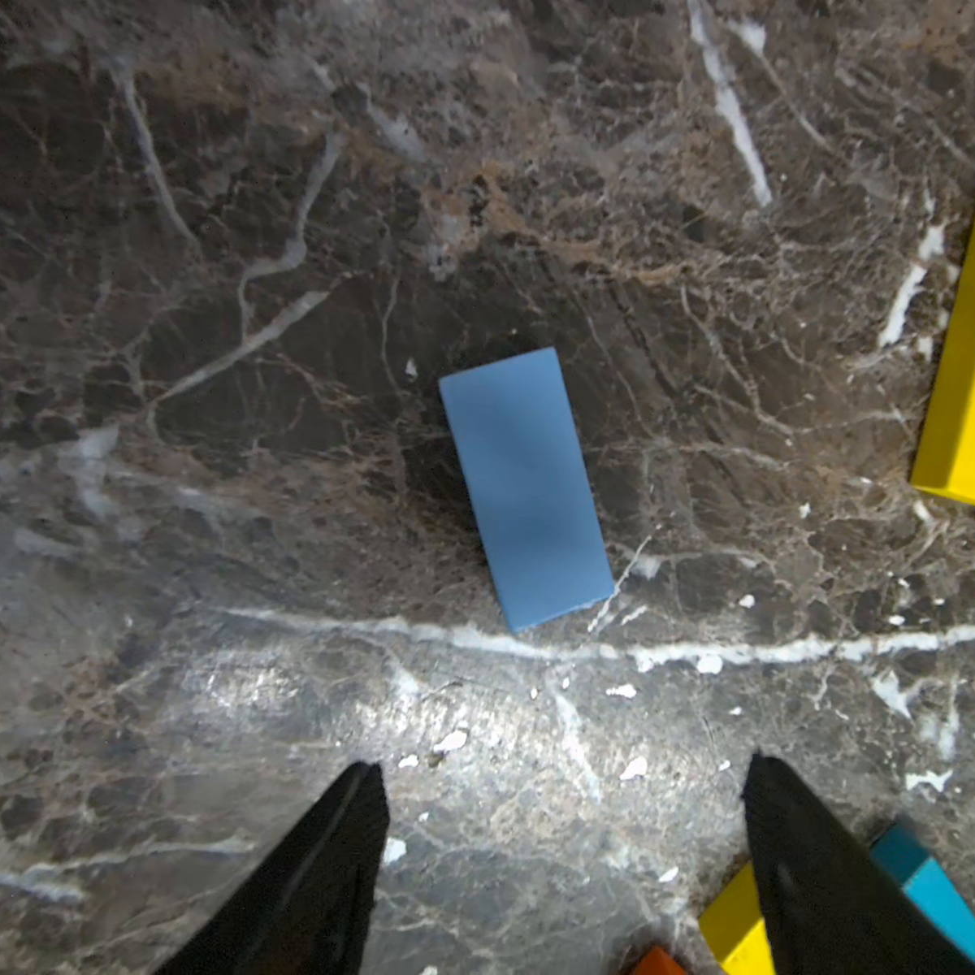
Give me the depth of the light-blue block at (x=508, y=404).
Answer:
Roughly 130 mm from the viewpoint.
In the real world, how wide is the light-blue block at (x=508, y=404)?
Answer:
About 29 mm.
Along whichever side is longest, how long is the light-blue block at (x=508, y=404)?
Answer:
It's about 60 mm long.
